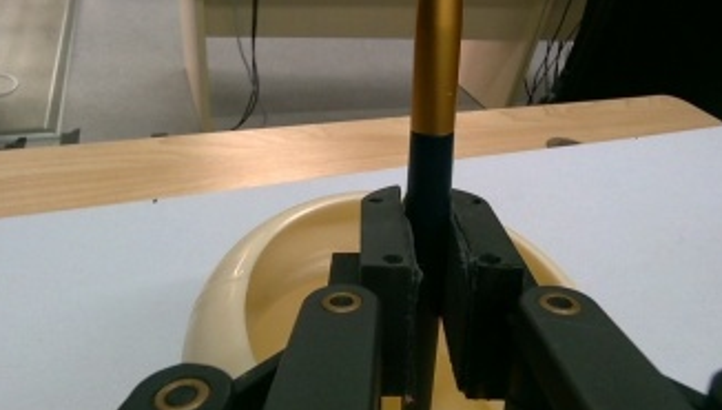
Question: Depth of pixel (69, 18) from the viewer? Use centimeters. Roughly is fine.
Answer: 223 centimeters

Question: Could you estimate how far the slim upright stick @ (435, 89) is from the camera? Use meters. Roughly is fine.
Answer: 0.09 meters

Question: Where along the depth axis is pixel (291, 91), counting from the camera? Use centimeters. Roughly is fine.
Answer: 193 centimeters

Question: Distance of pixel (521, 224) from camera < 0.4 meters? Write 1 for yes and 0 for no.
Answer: 1

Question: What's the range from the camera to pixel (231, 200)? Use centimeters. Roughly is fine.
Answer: 28 centimeters

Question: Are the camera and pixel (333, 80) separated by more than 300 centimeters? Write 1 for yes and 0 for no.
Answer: 0

